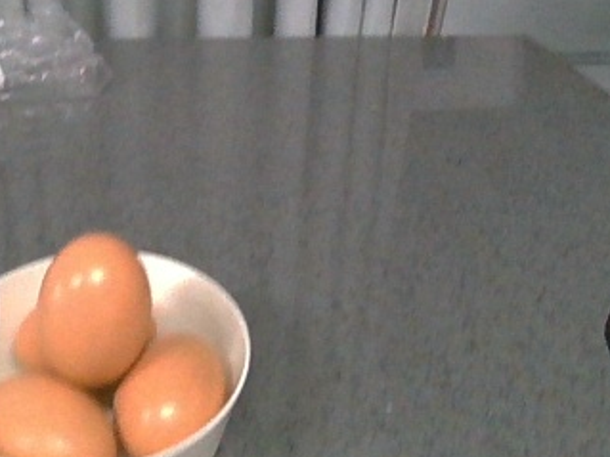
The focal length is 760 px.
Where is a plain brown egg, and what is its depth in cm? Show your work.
Location: (96, 301)
Edge pixels: (88, 234), (99, 386)
Apparent span = sqrt((99 - 88)**2 + (386 - 234)**2) = 152 px
True span ~ 5.7 cm
Depth = focal length * true span / apparent span = 760 * 5.7 / 152 = 28.5 cm
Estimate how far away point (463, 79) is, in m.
0.674
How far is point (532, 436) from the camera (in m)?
0.316
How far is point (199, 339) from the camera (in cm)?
30.9
